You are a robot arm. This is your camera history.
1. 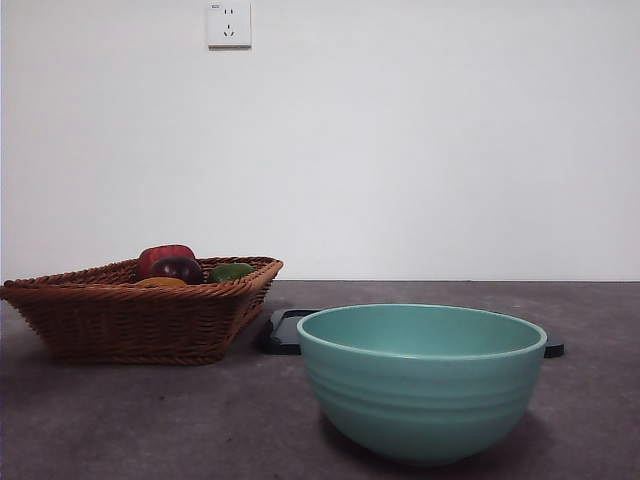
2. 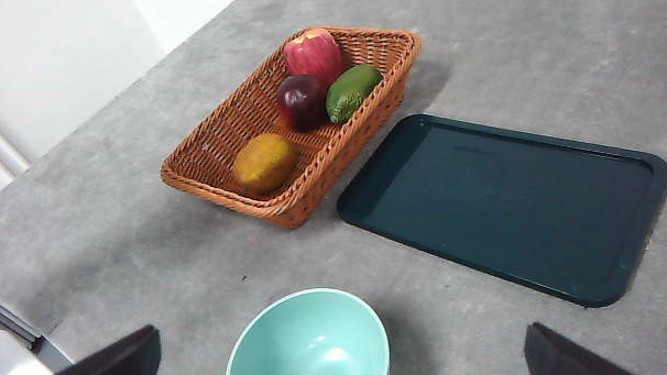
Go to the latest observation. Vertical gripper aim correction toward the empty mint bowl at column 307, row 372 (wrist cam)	Down
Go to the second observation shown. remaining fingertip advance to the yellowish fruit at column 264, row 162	39.2cm
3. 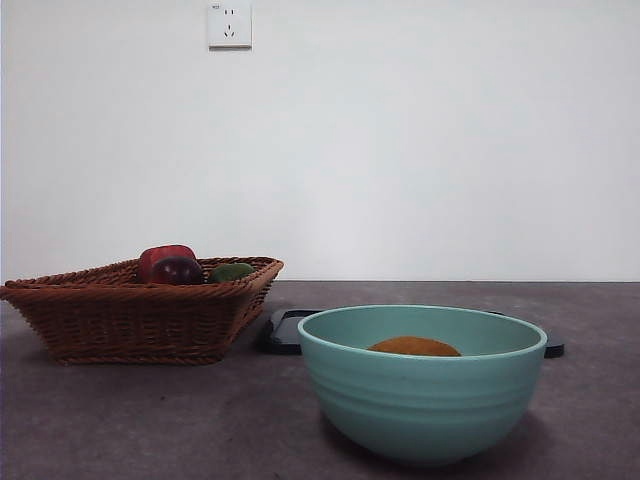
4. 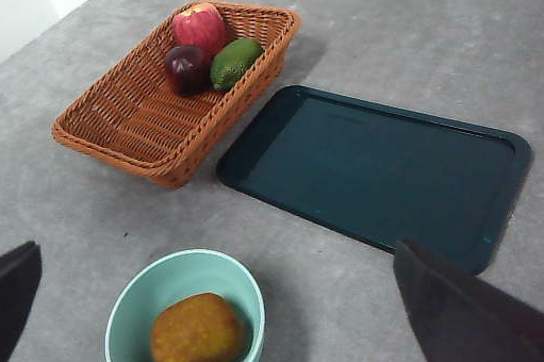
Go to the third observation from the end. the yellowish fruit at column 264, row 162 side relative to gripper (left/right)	Left
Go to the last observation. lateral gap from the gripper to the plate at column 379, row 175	Right by 15.4cm
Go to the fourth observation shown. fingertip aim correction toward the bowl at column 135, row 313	Left by 6.4cm; down by 19.0cm
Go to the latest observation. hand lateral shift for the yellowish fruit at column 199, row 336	Left by 1.3cm
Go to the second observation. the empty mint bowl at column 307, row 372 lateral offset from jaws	Left by 2.8cm
